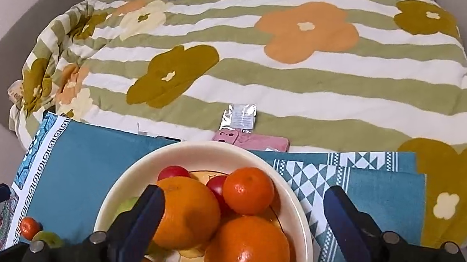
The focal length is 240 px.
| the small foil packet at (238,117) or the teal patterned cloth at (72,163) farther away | The small foil packet. |
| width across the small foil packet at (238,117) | 0.069 m. |
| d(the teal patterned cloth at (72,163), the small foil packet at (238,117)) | 0.333 m. |
